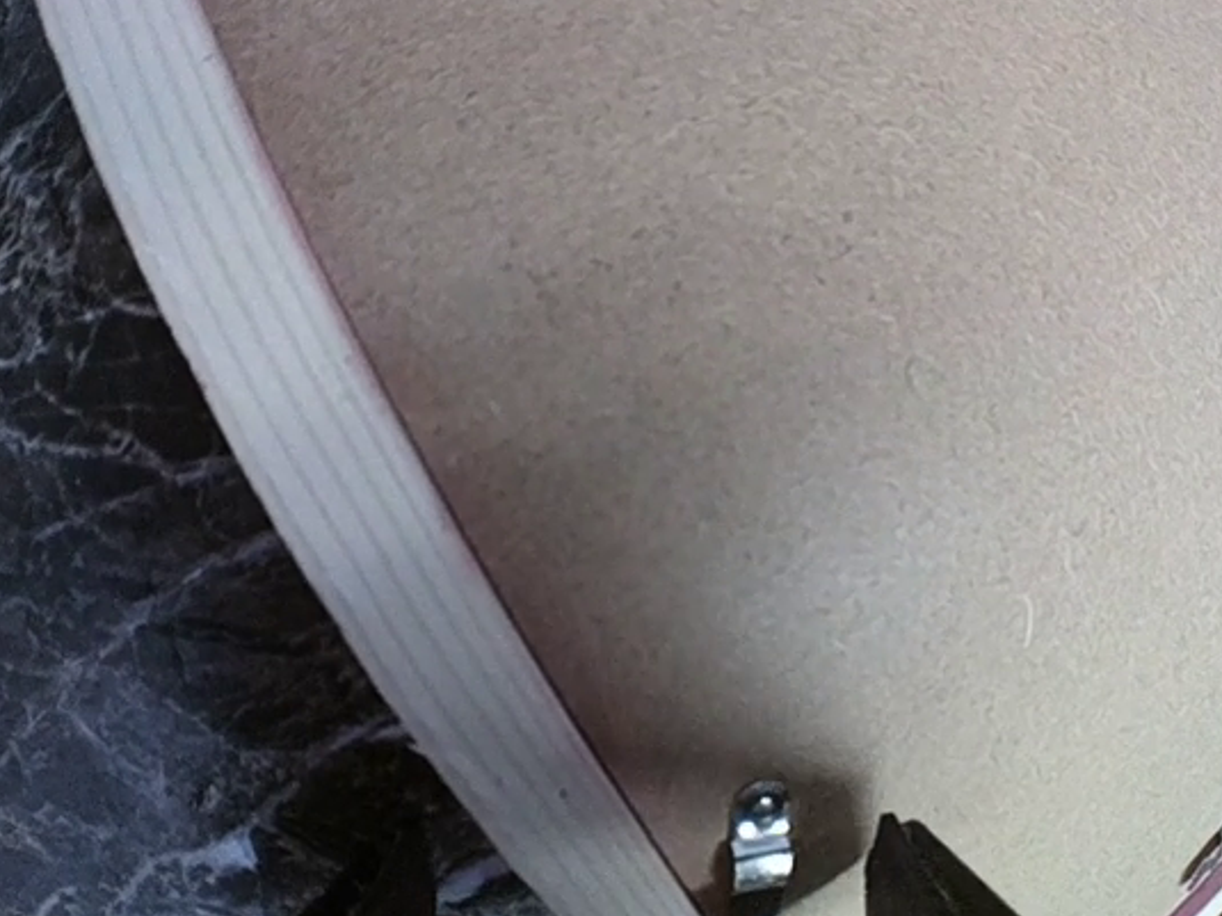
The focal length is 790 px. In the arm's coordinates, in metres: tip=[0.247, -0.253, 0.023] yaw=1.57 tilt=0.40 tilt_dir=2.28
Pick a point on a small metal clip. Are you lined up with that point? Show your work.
Small metal clip: at (761, 837)
Going straight down, the gripper lands at: (652, 870)
Offset right in the picture ≈ 0.016 m
Offset up in the picture ≈ 0.000 m
Picture right, in the arm's axes = (cos(yaw), sin(yaw)) = (cos(1.57), sin(1.57)) = (0.001, 1.000)
Picture up, in the arm's axes = (-sin(yaw), cos(yaw)) = (-1.000, 0.001)
Move = offset right × picture right + offset up × picture up = 0.016 × (0.001, 1.000) + 0.000 × (-1.000, 0.001) = (0.000, 0.016) m
Target = tip + move = (0.247, -0.253) + (0.000, 0.016) = (0.247, -0.237) m
Length of the move = √(0.000² + 0.016²) = 0.016 m
Lined up (within 0.02 m)? 0.016 < 0.02, so yes
